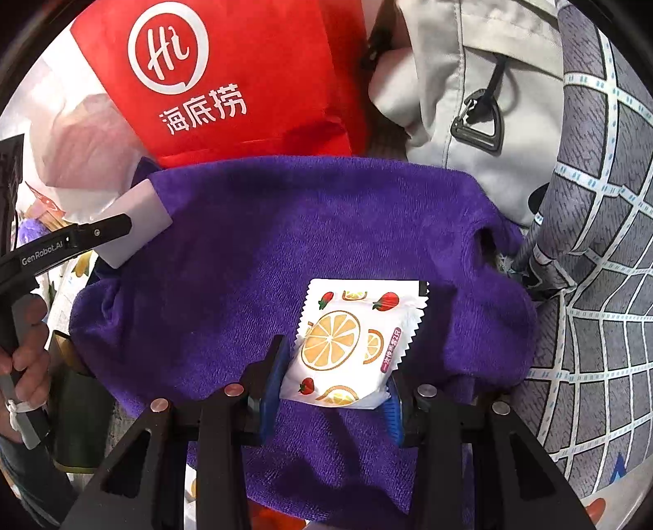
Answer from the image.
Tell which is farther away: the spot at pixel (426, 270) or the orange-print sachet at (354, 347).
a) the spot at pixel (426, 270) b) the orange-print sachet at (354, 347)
a
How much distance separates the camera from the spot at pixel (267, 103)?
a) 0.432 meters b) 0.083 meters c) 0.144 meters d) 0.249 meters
c
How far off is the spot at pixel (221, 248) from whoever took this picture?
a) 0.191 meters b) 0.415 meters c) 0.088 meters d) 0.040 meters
a
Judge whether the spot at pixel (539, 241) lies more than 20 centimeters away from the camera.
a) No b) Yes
a
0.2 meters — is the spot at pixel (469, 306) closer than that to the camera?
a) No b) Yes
b
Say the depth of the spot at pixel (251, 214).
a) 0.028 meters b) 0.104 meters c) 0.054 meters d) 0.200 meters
d
